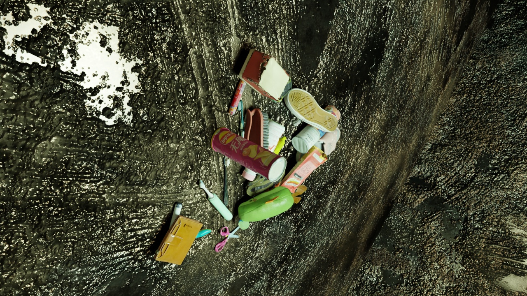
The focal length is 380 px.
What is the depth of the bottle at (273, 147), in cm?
117.0
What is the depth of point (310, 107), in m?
1.22
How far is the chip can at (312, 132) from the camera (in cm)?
137.8
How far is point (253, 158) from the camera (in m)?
0.95
